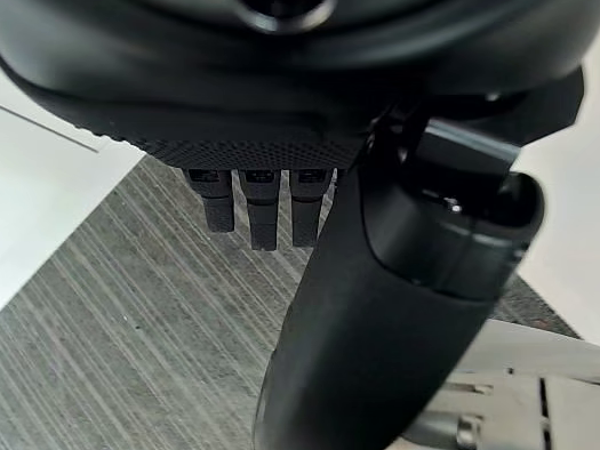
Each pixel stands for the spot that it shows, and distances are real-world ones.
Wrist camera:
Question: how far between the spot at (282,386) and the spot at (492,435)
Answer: 4.6 cm

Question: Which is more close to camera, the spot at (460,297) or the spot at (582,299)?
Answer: The spot at (460,297)

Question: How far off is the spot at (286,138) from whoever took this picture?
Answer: 6.5 cm

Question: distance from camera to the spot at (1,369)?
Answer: 62.2 cm

